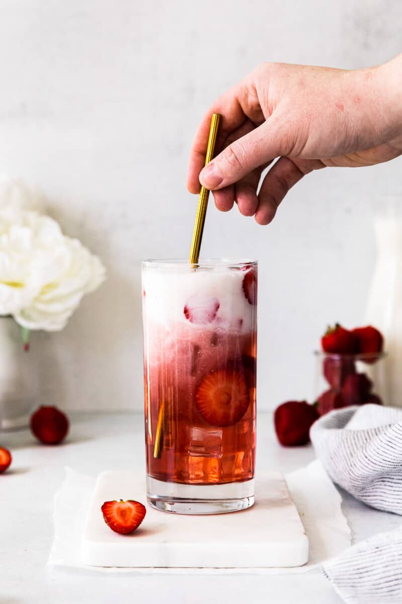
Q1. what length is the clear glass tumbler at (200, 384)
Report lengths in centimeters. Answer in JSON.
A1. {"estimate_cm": 14.7}

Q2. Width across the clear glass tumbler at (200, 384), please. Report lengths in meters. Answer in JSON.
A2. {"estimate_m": 0.065}

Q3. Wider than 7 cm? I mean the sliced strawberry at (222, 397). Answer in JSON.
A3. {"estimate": false}

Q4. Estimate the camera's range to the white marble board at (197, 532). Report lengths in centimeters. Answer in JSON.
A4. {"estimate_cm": 60.8}

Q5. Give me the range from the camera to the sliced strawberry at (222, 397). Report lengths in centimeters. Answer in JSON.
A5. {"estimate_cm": 63.9}

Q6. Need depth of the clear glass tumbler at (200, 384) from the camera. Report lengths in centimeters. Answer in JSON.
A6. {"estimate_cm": 63.7}

